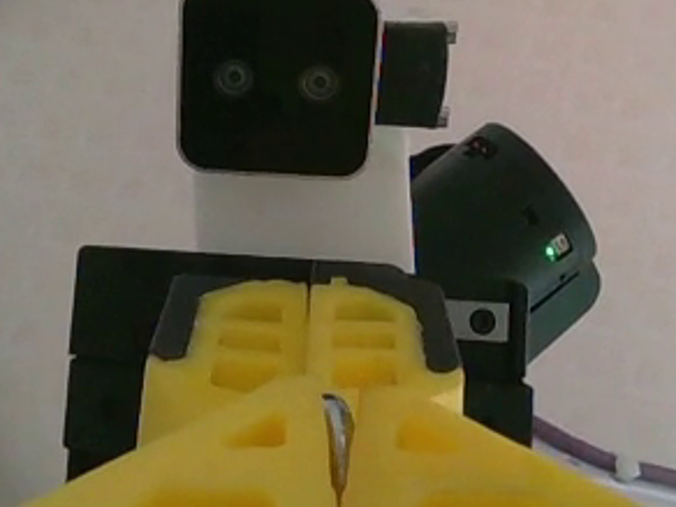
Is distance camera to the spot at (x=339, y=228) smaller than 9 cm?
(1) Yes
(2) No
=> (2) No
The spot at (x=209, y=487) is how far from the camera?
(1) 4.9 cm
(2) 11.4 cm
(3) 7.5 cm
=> (3) 7.5 cm
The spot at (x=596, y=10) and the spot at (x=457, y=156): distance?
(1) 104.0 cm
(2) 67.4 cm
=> (2) 67.4 cm
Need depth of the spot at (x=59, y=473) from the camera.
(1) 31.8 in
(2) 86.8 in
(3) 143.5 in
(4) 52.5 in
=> (1) 31.8 in
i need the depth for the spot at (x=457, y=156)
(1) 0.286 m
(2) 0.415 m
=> (1) 0.286 m
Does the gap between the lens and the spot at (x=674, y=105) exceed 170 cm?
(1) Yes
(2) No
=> (2) No
